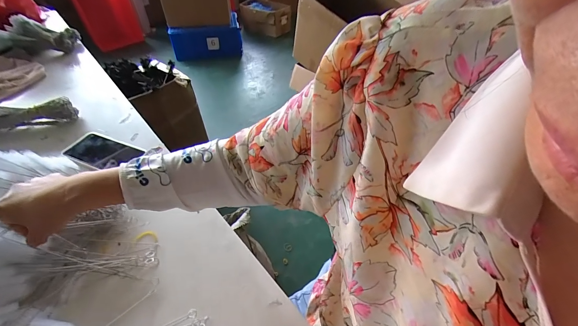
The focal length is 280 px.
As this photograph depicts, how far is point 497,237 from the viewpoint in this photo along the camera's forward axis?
0.143 metres

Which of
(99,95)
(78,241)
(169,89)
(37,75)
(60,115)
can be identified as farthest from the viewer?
(169,89)

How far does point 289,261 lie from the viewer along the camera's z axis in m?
1.176

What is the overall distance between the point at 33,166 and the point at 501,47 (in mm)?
601

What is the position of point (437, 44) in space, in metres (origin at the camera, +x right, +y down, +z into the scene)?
(0.088, -0.070, 0.163)

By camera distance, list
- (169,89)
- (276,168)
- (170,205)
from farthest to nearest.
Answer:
(169,89), (170,205), (276,168)

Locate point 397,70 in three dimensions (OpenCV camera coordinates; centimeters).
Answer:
(6.9, -5.9, 17.6)

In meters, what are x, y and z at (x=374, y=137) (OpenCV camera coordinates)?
(0.057, -0.017, 0.186)

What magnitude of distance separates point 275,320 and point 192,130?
124.0 cm

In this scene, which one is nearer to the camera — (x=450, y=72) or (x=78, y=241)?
(x=450, y=72)

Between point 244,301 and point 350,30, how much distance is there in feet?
1.130

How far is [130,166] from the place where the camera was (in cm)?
33.6

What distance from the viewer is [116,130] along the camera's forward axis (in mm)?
623

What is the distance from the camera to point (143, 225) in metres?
0.443

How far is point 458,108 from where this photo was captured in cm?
16.0

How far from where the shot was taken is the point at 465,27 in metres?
0.157

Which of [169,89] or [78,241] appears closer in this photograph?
[78,241]

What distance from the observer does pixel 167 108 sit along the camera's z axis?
1.259 meters

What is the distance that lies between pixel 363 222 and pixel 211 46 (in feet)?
8.285

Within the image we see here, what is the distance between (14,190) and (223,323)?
294 millimetres

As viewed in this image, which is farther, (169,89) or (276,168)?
(169,89)

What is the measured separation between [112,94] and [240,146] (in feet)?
1.894

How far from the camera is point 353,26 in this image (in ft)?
0.656
